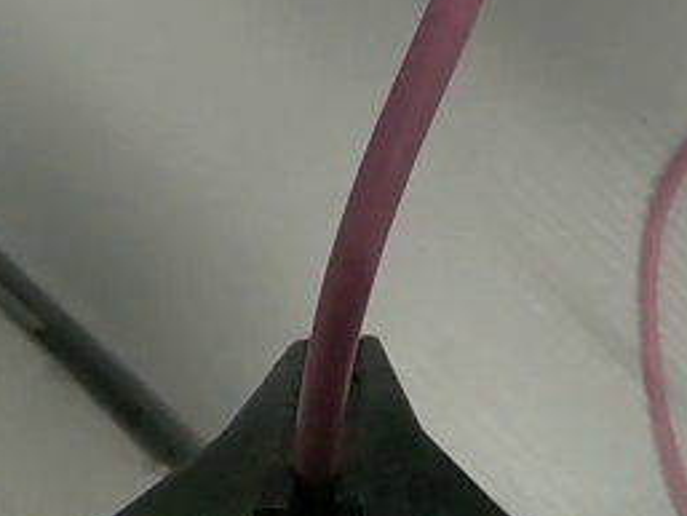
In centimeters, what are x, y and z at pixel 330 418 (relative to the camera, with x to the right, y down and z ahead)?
(-0.1, 1.6, 10.9)

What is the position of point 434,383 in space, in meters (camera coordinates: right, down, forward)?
(0.027, 0.037, 0.318)

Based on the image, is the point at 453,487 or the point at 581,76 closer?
the point at 453,487

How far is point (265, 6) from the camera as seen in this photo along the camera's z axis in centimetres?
30.7

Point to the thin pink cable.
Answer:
(437,54)

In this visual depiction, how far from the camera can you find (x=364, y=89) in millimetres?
306

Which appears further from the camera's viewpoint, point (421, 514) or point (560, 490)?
point (560, 490)

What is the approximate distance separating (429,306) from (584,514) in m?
0.08

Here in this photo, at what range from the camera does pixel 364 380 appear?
0.408ft

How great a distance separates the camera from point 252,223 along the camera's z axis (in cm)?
32.0

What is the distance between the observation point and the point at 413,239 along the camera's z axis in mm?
311

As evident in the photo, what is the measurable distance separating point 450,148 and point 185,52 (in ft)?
0.28

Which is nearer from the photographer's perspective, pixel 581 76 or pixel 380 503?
pixel 380 503

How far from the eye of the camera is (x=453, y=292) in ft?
1.02

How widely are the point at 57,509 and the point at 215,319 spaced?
8.3 centimetres

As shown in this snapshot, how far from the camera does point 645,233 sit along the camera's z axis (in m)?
0.30

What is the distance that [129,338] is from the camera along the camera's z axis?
33.3 cm

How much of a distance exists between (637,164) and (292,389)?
0.20m
